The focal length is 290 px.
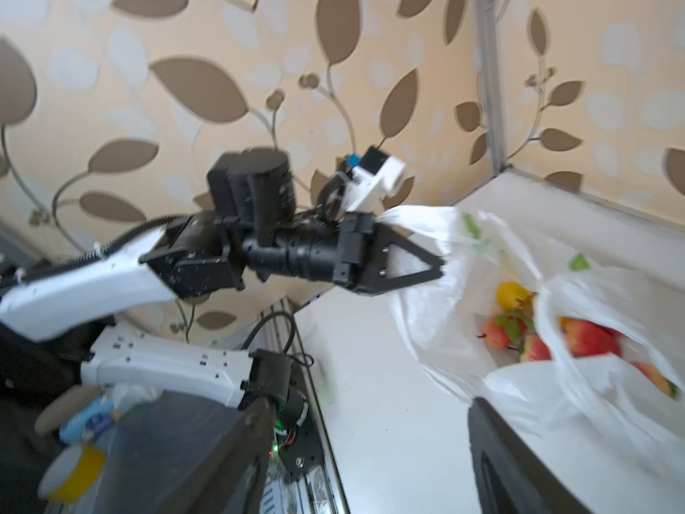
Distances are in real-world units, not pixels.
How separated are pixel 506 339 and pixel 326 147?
51.6 centimetres

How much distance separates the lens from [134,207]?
60.1cm

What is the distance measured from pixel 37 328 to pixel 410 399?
1.584ft

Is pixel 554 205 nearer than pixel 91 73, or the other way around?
pixel 91 73

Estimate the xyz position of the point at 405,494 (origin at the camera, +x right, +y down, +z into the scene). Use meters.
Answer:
(0.088, 0.308, 0.399)

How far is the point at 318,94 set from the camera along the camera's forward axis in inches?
23.75

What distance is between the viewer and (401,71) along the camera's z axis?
2.079ft

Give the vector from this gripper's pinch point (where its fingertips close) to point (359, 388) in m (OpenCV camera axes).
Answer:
(0.026, 0.180, 0.442)

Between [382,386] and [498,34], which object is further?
[498,34]

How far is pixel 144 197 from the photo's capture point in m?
0.599

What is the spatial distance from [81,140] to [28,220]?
0.552 ft

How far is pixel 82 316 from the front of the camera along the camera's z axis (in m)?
0.330

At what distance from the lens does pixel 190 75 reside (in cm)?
52.7

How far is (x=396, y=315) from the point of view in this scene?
307mm

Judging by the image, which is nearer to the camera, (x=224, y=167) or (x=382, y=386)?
(x=224, y=167)

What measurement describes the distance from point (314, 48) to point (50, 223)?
1.878 ft

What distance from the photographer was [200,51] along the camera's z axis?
51.5 cm

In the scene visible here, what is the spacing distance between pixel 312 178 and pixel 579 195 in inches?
24.46

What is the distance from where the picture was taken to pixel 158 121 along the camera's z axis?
1.792ft

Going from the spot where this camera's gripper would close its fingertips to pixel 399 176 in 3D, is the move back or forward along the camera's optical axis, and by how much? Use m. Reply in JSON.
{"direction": "forward", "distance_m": 0.206}

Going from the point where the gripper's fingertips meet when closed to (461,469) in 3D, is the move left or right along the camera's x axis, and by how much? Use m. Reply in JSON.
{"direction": "right", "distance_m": 0.156}

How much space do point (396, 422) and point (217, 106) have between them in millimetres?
617

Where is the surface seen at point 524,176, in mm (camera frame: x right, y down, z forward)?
(495, -204, 734)

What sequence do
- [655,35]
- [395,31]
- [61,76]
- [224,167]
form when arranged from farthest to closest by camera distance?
1. [395,31]
2. [61,76]
3. [655,35]
4. [224,167]

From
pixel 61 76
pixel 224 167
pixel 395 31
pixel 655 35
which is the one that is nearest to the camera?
pixel 224 167

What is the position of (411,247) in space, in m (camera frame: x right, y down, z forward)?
(0.071, -0.009, 0.283)

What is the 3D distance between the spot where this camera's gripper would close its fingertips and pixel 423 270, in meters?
0.202
